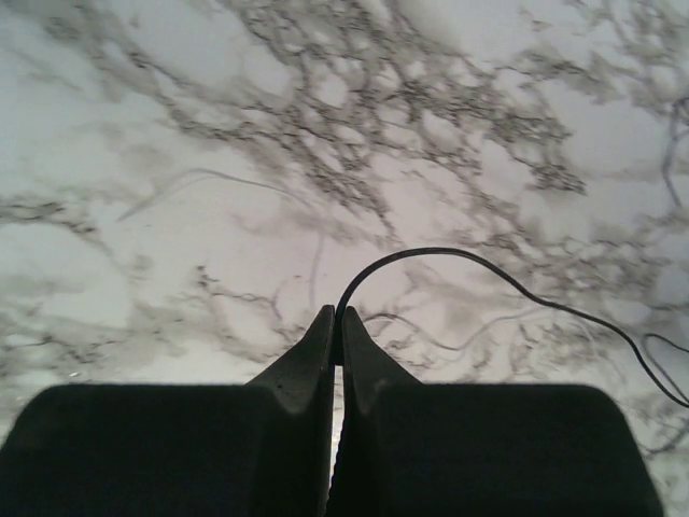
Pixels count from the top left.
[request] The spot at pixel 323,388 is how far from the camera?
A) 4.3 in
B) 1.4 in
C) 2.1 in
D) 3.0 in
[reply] D) 3.0 in
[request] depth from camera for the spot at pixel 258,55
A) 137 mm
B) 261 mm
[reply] B) 261 mm
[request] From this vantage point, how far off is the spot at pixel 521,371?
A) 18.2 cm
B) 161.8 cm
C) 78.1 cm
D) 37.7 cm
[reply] D) 37.7 cm
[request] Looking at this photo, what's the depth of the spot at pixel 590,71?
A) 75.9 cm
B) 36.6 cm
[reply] B) 36.6 cm
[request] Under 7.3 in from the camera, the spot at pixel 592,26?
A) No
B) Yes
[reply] A) No
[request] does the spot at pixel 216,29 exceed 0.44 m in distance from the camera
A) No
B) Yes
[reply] A) No
